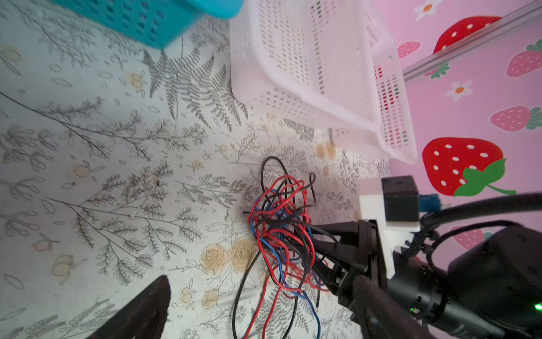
What's the range from the camera to the spot at (40, 296)? -> approximately 13.1 cm
Depth estimate for the spot at (317, 19), please. -> approximately 40.0 cm
is the spot at (100, 110) nearer to camera compared to the spot at (263, 318) -> yes
Tell me the distance from the camera to the spot at (148, 149). -> approximately 18.8 cm
Could you estimate how far the spot at (473, 30) is from the camera? -> approximately 55.8 cm
So how far away from us is the spot at (47, 316) in this picture? -> approximately 13.1 cm
Please determine how far apart the spot at (100, 110) and the spot at (40, 296) are. -> approximately 13.8 cm
